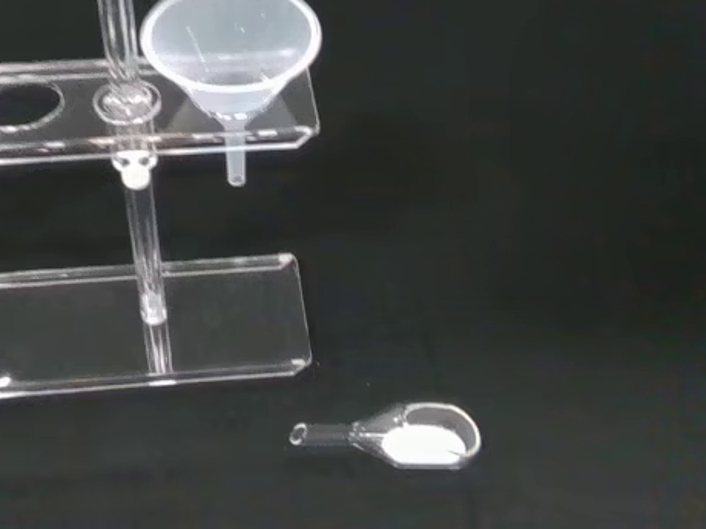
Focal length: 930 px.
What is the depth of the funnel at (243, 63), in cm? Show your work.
Real span ≈ 7.9 cm
Edge pixels: (190, 100), (315, 15)
Apparent span = sqrt((315 - 190)^2 + (100 - 15)^2) = 151 px
Depth = focal length * real span / apparent span = 930 * 7.9 / 151 = 48.7 cm
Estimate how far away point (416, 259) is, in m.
0.656
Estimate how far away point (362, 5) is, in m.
0.921
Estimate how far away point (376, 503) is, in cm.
51.5
